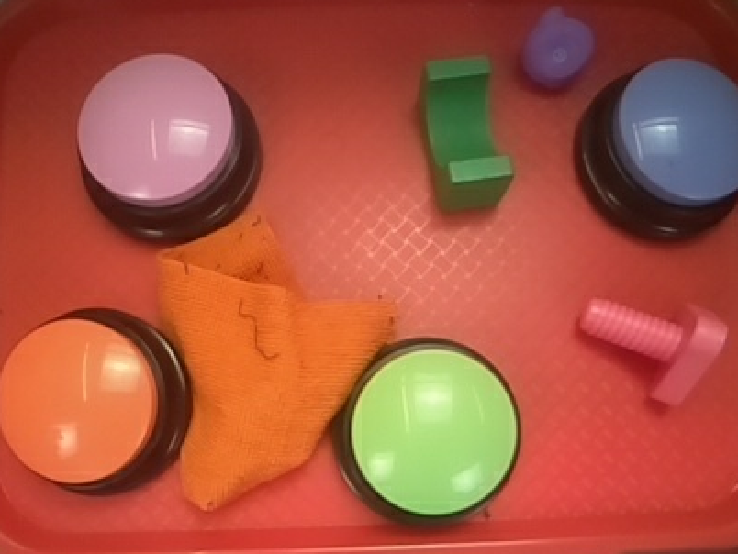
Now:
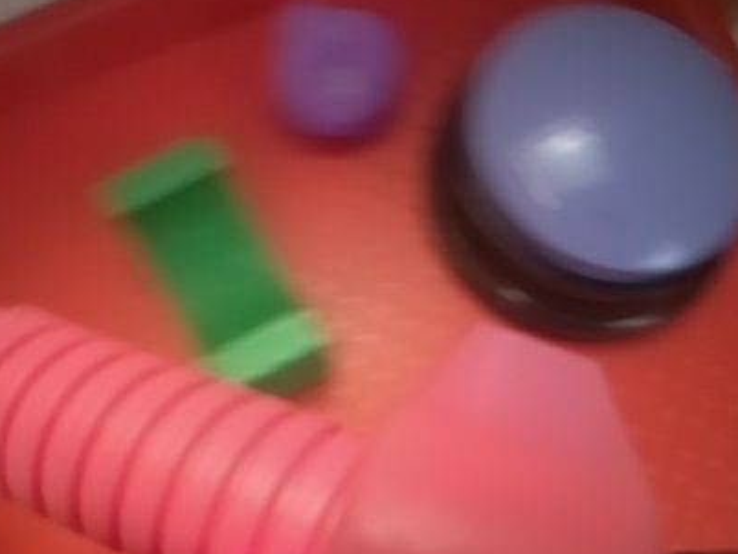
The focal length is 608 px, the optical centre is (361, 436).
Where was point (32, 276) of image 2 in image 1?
[355, 99]
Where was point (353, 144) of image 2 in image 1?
[551, 92]
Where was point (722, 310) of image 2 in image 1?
[716, 250]
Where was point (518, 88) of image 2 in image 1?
[650, 91]
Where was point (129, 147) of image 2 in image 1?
[429, 50]
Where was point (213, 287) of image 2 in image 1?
[463, 136]
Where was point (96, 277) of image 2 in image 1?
[390, 113]
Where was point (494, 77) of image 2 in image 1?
[640, 81]
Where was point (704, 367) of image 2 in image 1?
[696, 275]
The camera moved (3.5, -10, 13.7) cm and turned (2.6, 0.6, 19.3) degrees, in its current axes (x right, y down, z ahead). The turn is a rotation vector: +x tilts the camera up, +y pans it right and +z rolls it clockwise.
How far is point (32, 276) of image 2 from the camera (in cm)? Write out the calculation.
Match in image 1: (355, 99)
Lens distortion: too large to triangulate
Estimated depth ≈ 17.2 cm
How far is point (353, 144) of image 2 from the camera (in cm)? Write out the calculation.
Match in image 1: (551, 92)
Lens distortion: too large to triangulate
Estimated depth ≈ 17.5 cm
